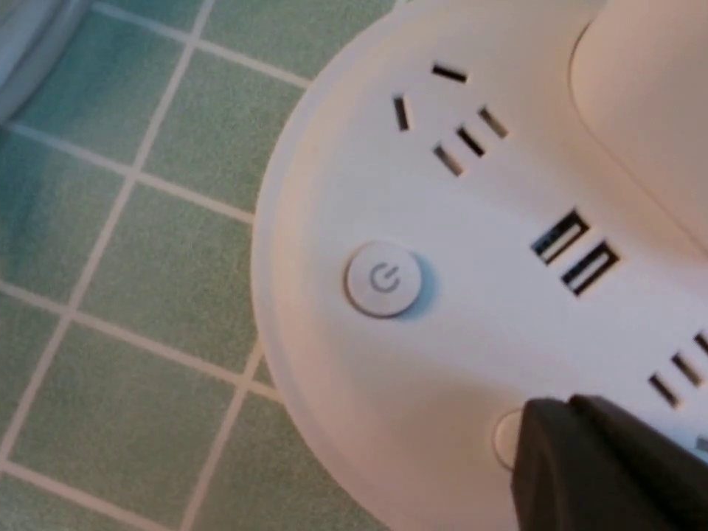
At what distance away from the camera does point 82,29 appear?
0.173 m

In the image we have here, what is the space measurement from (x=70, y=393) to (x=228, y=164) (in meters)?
0.069

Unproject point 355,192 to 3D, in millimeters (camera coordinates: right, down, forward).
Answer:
(0, -15, 138)

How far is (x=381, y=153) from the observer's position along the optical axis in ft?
0.458

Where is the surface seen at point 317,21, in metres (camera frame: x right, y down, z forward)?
(-0.010, -0.064, 0.178)

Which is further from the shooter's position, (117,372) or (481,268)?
(117,372)

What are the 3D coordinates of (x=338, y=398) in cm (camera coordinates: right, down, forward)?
(-0.3, 2.6, 13.2)

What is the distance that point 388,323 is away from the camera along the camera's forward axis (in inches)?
5.25

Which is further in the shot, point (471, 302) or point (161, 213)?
point (161, 213)

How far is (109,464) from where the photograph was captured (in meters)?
0.155

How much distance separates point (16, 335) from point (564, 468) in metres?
0.128

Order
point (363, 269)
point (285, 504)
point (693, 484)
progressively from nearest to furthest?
point (693, 484) < point (363, 269) < point (285, 504)

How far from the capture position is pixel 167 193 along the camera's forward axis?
0.548 feet

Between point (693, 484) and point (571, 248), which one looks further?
point (571, 248)

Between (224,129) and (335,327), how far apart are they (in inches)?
2.66

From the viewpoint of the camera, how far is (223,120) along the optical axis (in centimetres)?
17.1

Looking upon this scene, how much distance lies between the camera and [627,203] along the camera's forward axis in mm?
140

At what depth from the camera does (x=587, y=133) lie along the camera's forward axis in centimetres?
14.2

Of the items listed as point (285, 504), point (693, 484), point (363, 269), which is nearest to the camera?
point (693, 484)

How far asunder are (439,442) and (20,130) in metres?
0.129

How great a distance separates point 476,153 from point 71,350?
105 mm

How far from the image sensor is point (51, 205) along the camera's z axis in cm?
16.5
